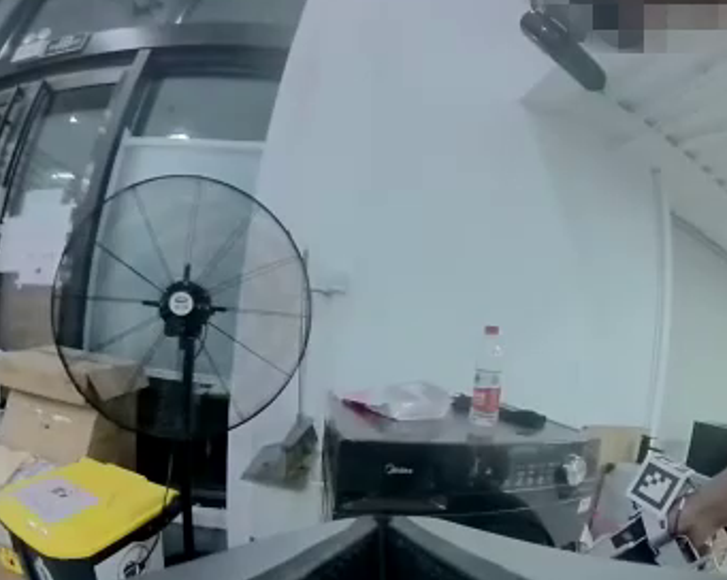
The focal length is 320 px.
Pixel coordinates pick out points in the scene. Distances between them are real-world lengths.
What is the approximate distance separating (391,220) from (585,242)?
1.04 metres

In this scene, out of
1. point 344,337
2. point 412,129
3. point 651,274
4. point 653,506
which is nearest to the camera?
point 653,506

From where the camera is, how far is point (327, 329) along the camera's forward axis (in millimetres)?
1231

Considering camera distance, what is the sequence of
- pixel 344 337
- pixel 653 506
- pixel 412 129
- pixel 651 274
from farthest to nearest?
pixel 651 274 > pixel 412 129 > pixel 344 337 > pixel 653 506

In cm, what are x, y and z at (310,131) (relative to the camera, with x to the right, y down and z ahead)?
(-22.3, -67.2, 133.3)

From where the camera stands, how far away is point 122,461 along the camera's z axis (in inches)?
39.69

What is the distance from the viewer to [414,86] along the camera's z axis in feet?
4.74

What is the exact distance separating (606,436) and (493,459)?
1.45 metres

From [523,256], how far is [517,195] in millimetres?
301

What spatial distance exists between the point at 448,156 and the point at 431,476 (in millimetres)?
1342

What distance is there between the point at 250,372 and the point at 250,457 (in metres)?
0.33

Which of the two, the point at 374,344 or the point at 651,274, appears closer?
the point at 374,344

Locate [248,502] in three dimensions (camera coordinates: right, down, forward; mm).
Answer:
(-454, 786, 1015)

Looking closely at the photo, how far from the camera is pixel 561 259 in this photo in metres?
1.45

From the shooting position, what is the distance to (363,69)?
4.654 feet

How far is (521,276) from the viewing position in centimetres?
139.7

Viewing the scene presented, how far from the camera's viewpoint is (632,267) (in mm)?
1547

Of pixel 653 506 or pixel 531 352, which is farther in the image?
pixel 531 352

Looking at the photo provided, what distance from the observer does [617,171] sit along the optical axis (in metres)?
1.62

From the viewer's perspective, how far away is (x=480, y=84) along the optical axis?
151.5 cm

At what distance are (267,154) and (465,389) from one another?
4.186 ft

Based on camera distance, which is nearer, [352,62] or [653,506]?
[653,506]

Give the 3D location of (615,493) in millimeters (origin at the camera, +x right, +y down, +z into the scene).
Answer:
(1339, 1008, 1186)
